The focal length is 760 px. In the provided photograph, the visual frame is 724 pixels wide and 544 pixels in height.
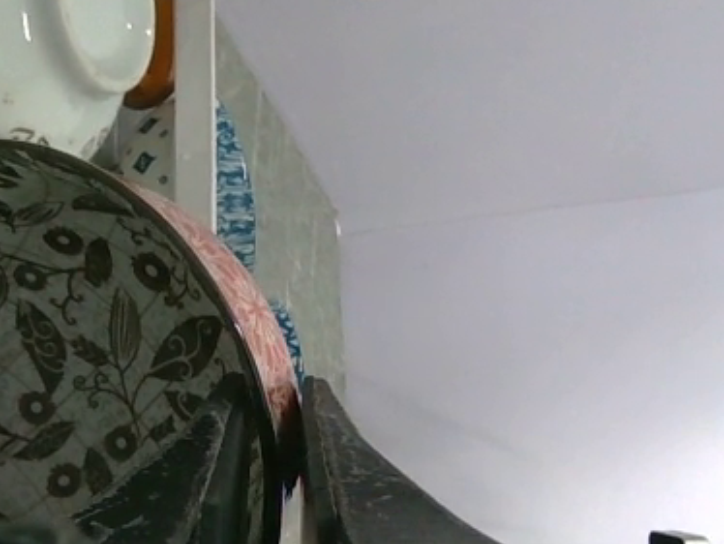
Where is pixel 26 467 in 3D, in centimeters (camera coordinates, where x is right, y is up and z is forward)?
(-8.4, -4.9, 17.9)

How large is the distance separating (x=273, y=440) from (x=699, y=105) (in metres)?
0.785

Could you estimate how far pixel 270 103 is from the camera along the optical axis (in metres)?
0.749

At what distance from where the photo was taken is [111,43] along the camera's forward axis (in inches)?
7.69

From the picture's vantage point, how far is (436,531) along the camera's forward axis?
0.270 feet

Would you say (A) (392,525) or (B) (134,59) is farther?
(B) (134,59)

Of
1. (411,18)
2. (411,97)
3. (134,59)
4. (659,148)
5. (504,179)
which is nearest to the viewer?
(134,59)

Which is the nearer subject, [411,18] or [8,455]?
[8,455]

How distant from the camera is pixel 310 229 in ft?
2.850

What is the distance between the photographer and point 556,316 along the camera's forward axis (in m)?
0.994

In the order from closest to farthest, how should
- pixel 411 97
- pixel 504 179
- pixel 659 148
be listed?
pixel 411 97, pixel 659 148, pixel 504 179

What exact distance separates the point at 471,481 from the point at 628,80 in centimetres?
49.4

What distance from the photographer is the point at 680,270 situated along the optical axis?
3.227 feet

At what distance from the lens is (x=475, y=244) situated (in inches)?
41.09

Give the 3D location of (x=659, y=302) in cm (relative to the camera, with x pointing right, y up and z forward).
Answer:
(36.4, -3.9, 97.6)

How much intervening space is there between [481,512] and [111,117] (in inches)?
32.35

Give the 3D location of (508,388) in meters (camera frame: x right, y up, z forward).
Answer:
(0.182, -0.147, 0.975)

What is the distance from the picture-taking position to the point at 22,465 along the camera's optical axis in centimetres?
17.9

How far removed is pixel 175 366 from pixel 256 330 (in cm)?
5.1

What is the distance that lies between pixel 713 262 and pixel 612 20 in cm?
43.4

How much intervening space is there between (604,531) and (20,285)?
34.06 inches

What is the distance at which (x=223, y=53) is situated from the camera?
625 millimetres

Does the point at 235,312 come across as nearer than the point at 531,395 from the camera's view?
Yes
